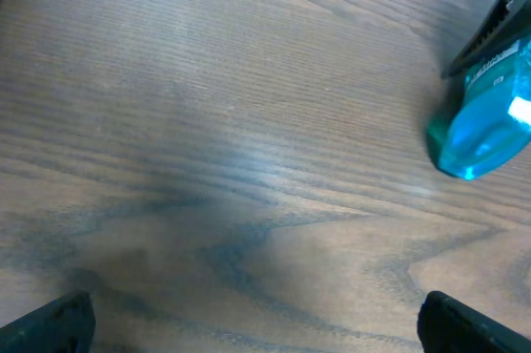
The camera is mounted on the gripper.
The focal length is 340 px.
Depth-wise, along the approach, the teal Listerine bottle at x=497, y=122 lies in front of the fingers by 5 inches.
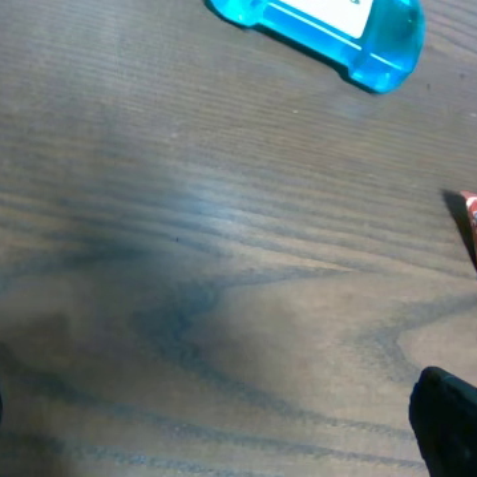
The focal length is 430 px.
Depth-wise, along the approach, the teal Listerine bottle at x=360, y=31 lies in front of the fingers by 8 inches.
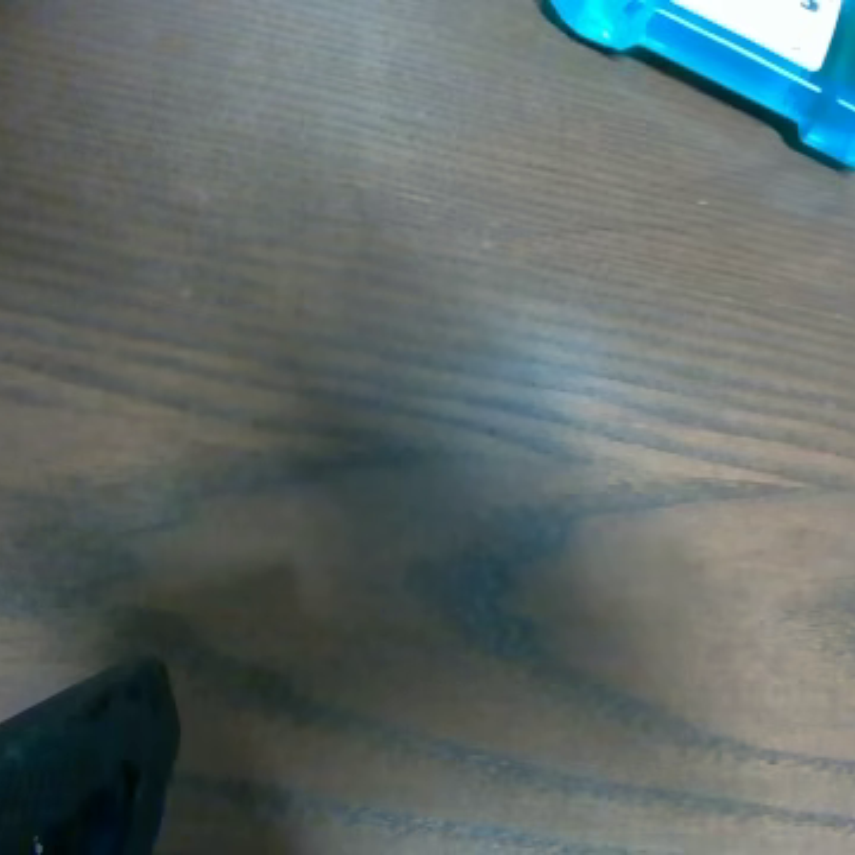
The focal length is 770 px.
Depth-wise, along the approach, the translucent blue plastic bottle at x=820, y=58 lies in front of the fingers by 8 inches.
